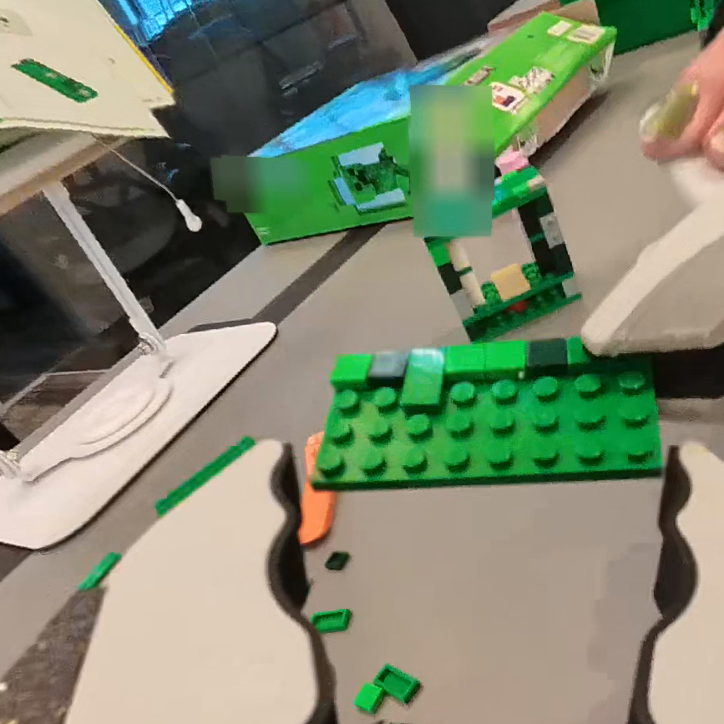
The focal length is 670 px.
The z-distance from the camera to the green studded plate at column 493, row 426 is 0.123 metres.
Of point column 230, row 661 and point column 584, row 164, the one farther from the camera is point column 584, row 164.
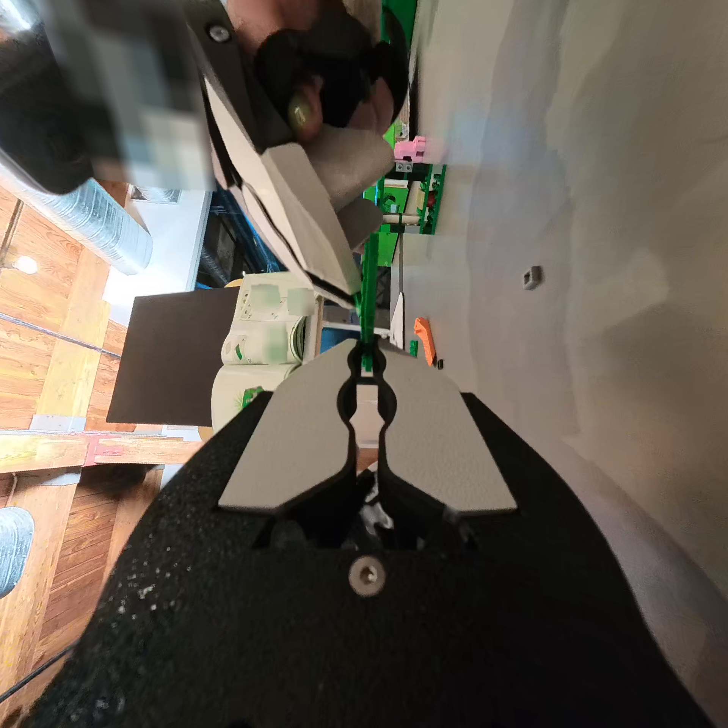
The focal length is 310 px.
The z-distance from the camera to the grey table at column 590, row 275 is 0.104 metres.
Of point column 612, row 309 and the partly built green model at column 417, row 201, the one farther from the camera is the partly built green model at column 417, row 201.
